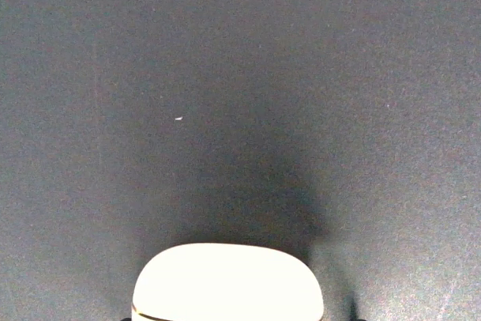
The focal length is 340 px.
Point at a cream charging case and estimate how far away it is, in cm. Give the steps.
Location: (216, 288)
Endpoints: (134, 289), (320, 289)
Span in the image = 320 - 134 = 186 px
True span ≈ 5.0 cm
Distance from the camera = focal length · true span / span in the image = 340 · 5.0 / 186 = 9.1 cm
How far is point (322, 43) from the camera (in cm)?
9.4
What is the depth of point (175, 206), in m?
0.10
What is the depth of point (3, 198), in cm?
10.6
